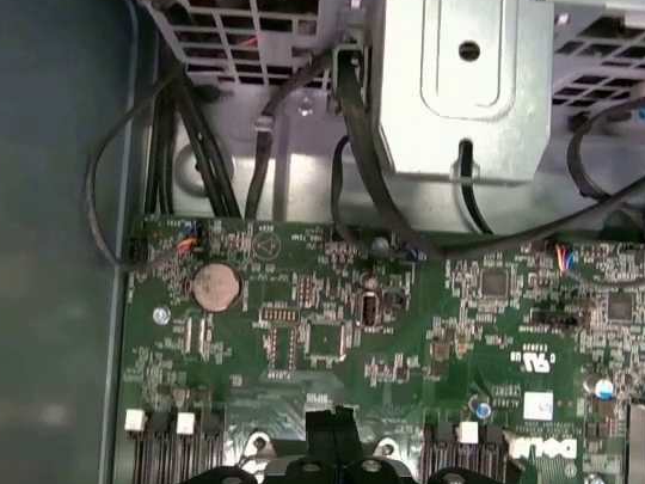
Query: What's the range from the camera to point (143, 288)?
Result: 20.5 cm.
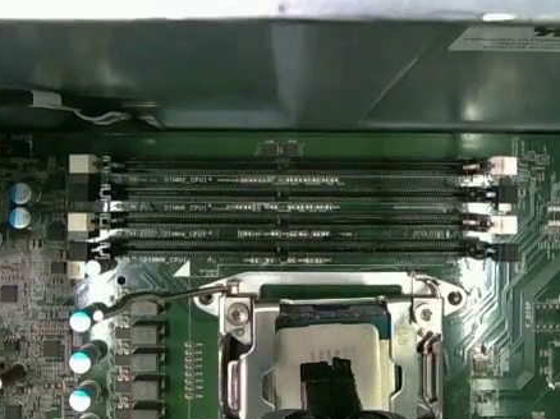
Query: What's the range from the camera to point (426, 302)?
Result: 18.7 cm.
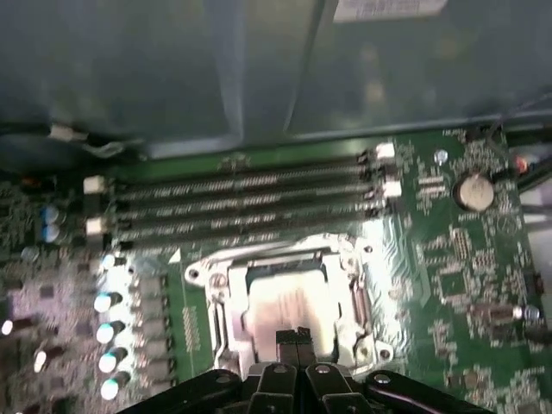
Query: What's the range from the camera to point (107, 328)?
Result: 16.5 cm.
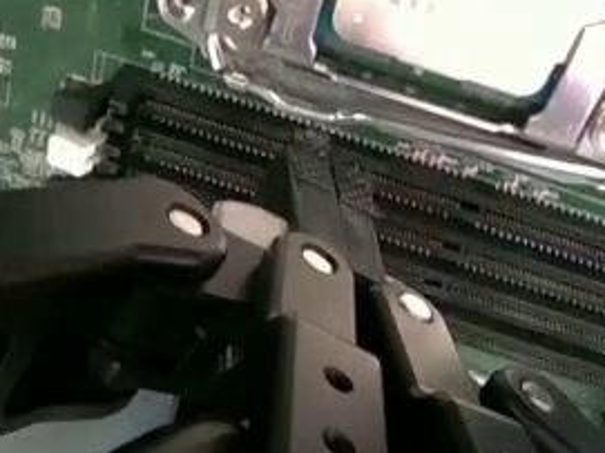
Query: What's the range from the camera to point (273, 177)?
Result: 15.1 cm.
